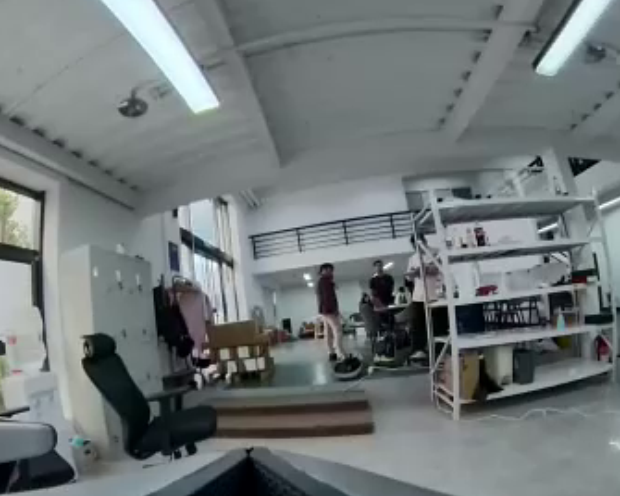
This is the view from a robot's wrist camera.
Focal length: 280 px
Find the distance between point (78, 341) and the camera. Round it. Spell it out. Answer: one hundred seventy-four centimetres
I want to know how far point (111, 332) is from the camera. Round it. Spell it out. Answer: one hundred ninety-five centimetres
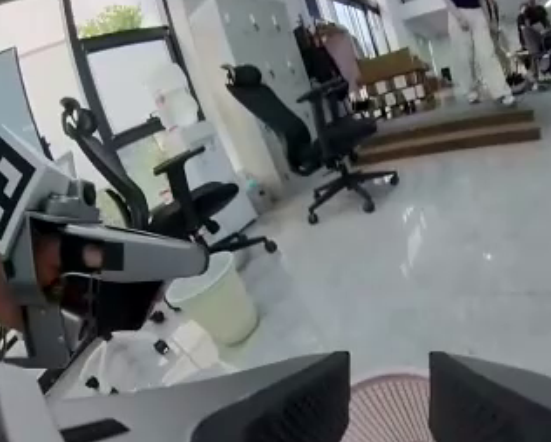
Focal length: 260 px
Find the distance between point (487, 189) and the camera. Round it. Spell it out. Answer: one hundred seven centimetres
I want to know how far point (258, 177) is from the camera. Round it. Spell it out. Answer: two hundred sixty-one centimetres
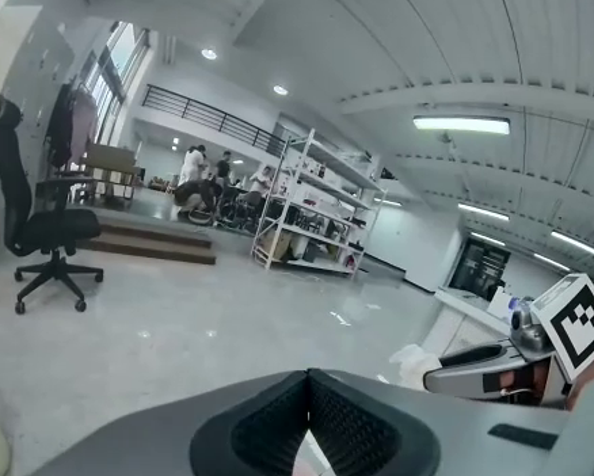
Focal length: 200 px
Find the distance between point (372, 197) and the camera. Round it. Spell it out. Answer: four hundred twenty-five centimetres
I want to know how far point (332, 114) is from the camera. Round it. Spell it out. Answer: three hundred thirty-seven centimetres
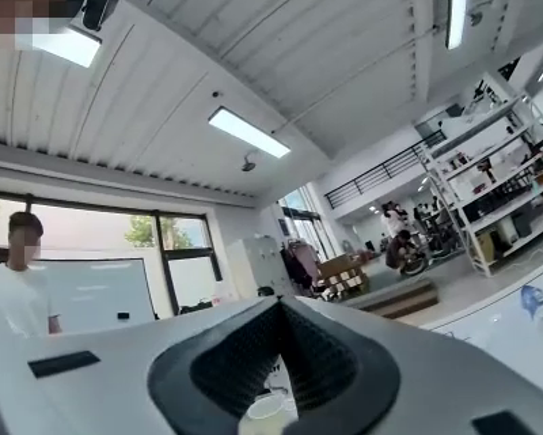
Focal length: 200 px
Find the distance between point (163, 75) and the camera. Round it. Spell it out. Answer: one hundred forty-two centimetres
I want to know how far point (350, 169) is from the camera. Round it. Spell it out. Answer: five hundred twenty-four centimetres
